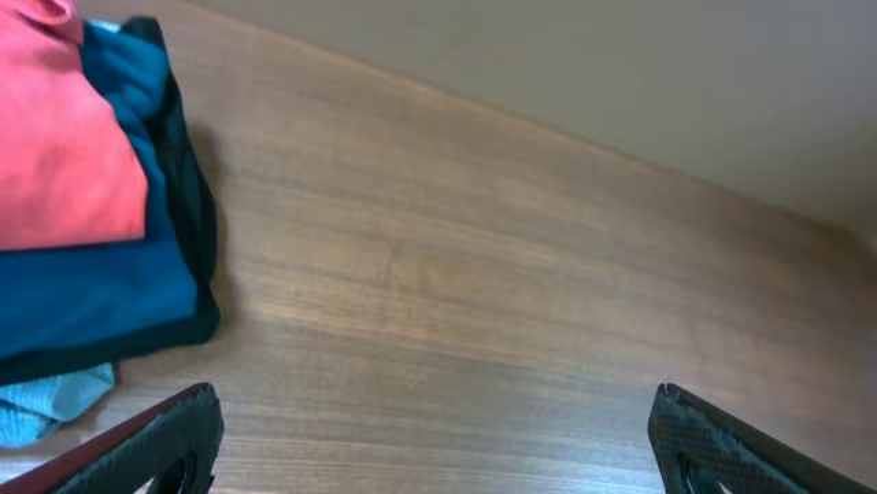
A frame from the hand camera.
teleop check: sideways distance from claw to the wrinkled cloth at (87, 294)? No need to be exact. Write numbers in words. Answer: Left by eighteen centimetres.
